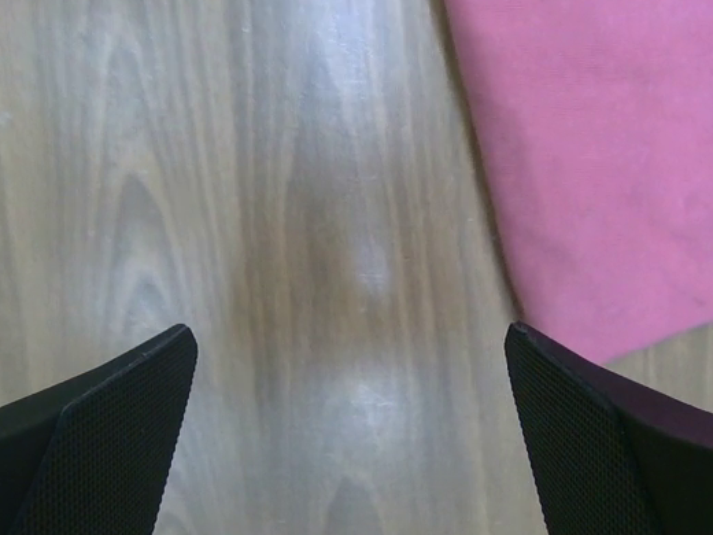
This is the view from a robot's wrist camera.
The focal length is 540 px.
Which object lies further away from the lens, point (166, 442) or point (414, 39)? Answer: Between point (166, 442) and point (414, 39), the one lying at greater depth is point (414, 39).
depth from camera for point (268, 373)
I need it in centimetres. Answer: Judging by eye, point (268, 373) is 20.1 cm from the camera.
Find the distance between point (701, 172) and the camera. I need it in centimetres. Answer: Point (701, 172) has a depth from the camera of 20.0 cm.
please estimate depth for point (335, 115)
I need it in centimetres. Answer: The range from the camera to point (335, 115) is 19.2 cm.
How far does the camera sit from point (18, 353)? I need it in centimetres. Answer: Point (18, 353) has a depth from the camera of 19.1 cm.
Please compute the straight-line distance between point (268, 373) and point (701, 172). I need it in centimetres. Answer: Measured in 3D, the distance from point (268, 373) to point (701, 172) is 18.1 cm.
Say the depth of point (444, 247). I need it in centimetres. Answer: The distance between the lens and point (444, 247) is 20.2 cm.
